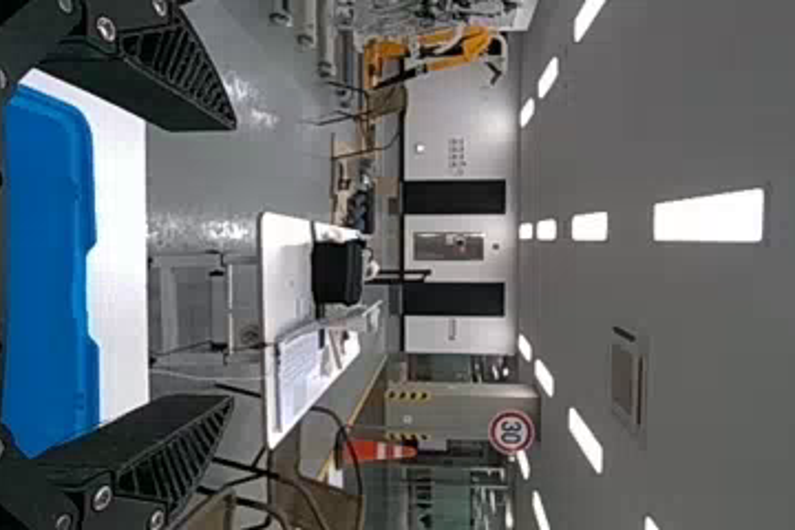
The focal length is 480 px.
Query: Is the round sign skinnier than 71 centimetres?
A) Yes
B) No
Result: A
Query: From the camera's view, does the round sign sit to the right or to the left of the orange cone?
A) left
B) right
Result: B
